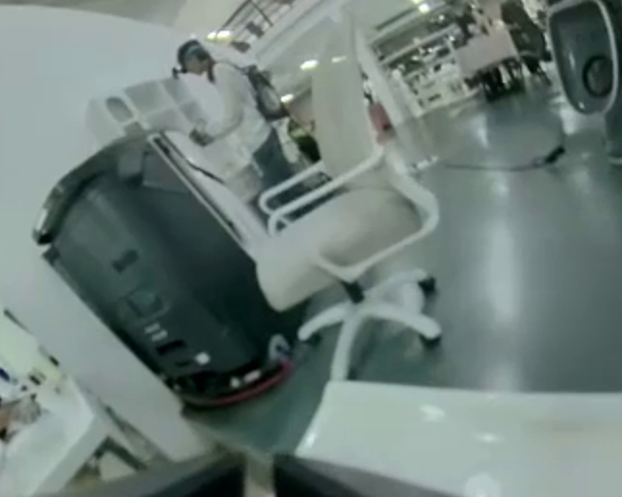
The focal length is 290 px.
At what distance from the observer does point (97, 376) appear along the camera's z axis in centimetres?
89.6

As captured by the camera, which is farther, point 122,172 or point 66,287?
point 66,287

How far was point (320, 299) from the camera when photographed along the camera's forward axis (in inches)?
54.26

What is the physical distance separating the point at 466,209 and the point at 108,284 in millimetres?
1643

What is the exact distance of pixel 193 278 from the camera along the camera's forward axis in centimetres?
88.3

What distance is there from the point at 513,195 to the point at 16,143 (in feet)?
9.559

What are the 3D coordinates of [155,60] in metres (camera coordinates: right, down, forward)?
(-1.379, -1.870, 2.379)

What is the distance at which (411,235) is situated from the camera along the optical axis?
2.337 ft

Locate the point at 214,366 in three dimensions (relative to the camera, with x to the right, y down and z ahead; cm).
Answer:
(-34.8, 43.0, 95.6)

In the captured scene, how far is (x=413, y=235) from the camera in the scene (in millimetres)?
710

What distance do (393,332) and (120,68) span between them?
2.925m

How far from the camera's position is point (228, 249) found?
1036mm

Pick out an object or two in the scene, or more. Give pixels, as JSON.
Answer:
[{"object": "counter", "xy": [561, 426]}]

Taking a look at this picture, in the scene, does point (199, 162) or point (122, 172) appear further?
point (199, 162)

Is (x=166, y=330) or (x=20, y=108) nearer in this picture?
(x=166, y=330)

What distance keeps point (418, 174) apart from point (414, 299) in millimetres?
1513

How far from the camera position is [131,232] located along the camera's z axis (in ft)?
2.592

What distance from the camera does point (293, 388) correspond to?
3.065ft
